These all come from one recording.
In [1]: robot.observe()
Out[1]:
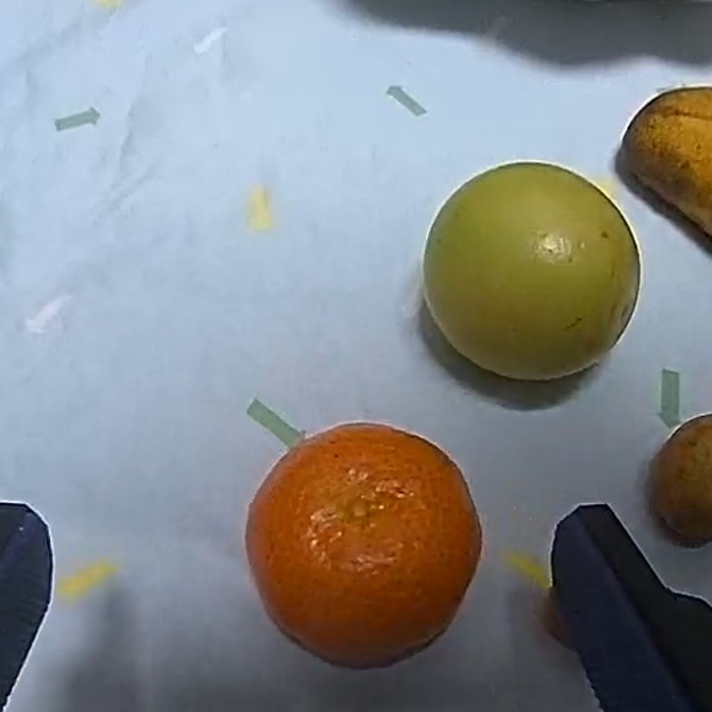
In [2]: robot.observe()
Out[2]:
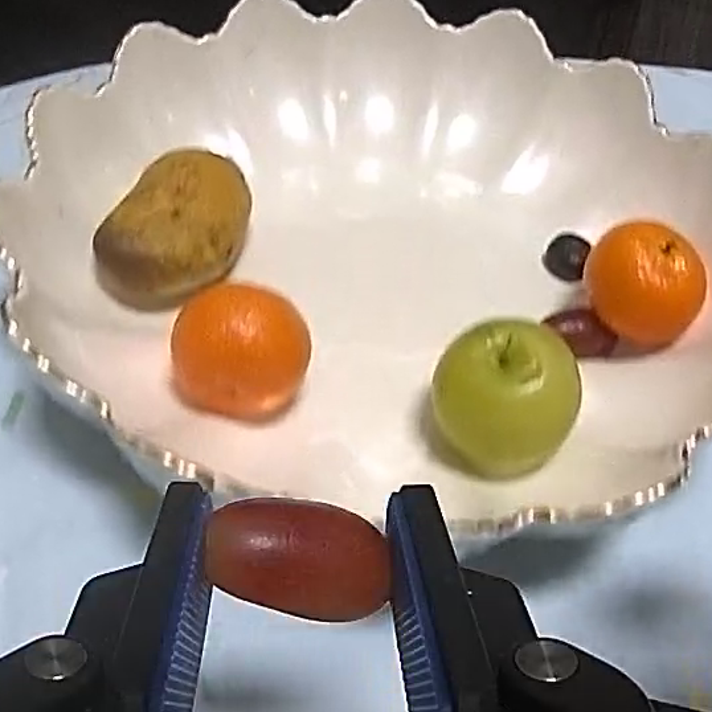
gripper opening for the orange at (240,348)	0.04 m
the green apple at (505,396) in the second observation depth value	0.24 m
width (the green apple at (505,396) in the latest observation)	0.05 m
